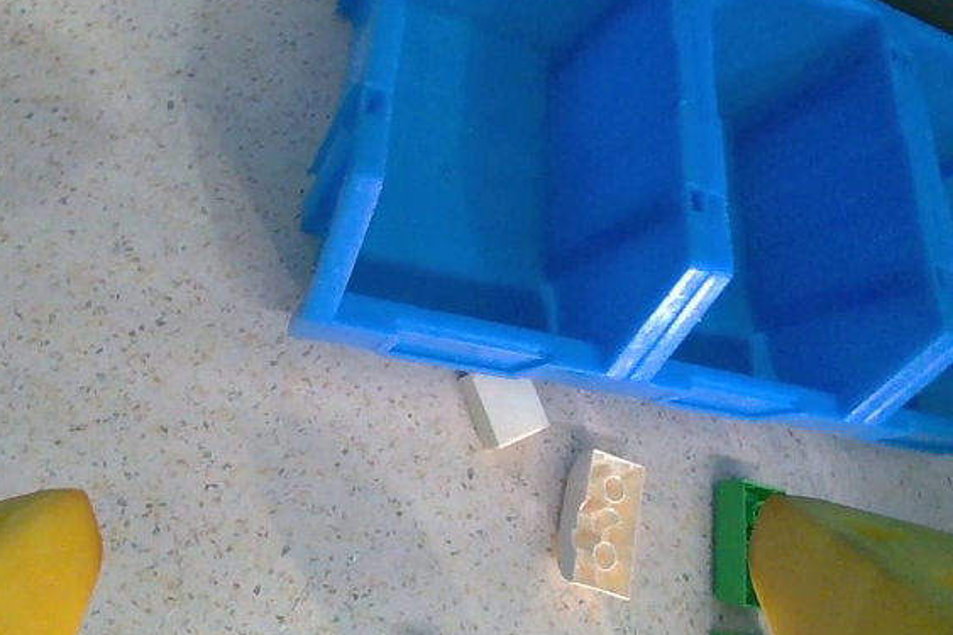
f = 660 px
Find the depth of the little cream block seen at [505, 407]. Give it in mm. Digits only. 324
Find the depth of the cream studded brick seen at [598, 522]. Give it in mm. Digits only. 319
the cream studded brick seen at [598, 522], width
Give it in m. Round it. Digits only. 0.04
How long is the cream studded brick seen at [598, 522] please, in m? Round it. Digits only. 0.06
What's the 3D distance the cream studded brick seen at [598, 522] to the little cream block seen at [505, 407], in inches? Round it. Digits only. 3
